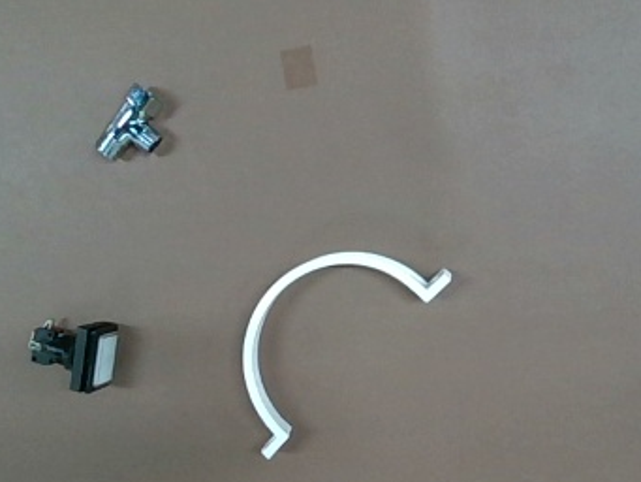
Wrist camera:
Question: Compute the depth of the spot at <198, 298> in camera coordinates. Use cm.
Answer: 56.9 centimeters

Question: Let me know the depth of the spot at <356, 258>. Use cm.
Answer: 54.8 centimeters

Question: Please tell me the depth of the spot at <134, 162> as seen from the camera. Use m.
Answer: 0.567 meters

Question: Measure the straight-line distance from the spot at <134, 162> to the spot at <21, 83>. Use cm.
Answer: 10.3 centimeters

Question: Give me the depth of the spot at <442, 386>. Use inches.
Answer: 21.9 inches

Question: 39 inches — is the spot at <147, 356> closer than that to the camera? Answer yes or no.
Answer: Yes

